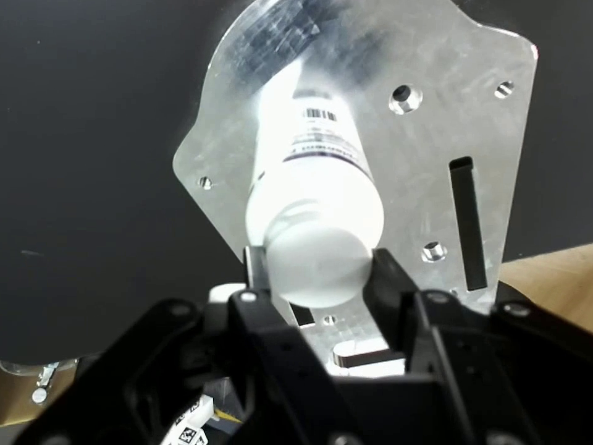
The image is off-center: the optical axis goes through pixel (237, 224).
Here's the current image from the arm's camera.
Operator: Locate the white bottle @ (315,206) in 3D relative to the camera. Output x, y, z in millimetres, where the axes are x right, y up, z backward.
Robot: (28, 6, -159)
